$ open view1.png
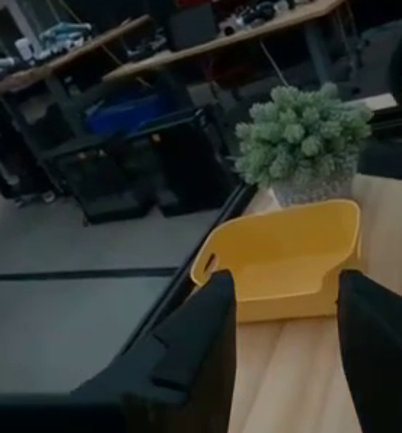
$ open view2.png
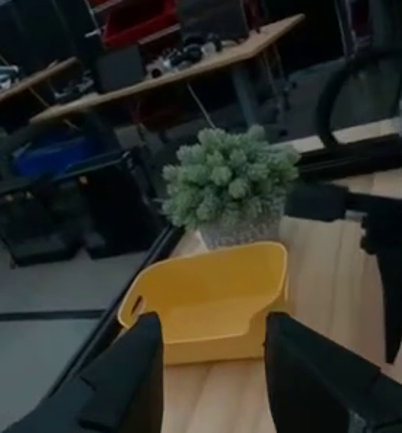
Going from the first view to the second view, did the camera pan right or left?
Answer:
right
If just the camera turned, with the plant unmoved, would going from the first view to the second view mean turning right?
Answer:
yes
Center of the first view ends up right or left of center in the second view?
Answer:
left
